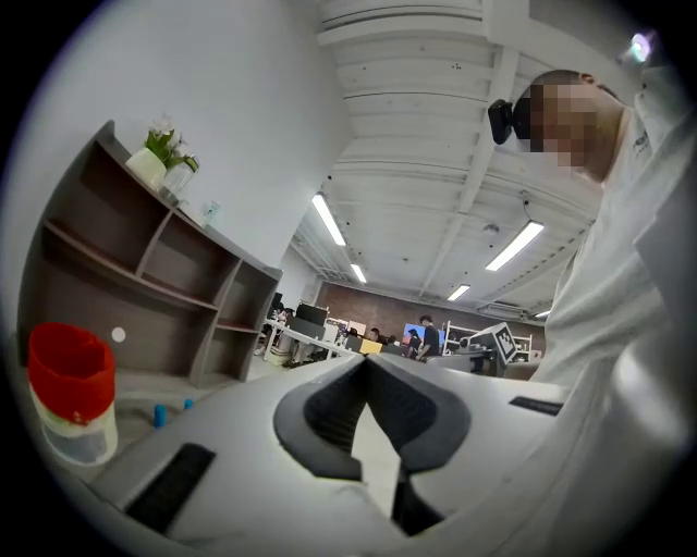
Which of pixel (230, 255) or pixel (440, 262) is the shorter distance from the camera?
Pixel (230, 255)

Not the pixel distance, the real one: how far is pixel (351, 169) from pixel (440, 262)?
2.35 metres

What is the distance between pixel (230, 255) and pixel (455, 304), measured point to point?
5.65 metres

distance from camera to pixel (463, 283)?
3.68 metres

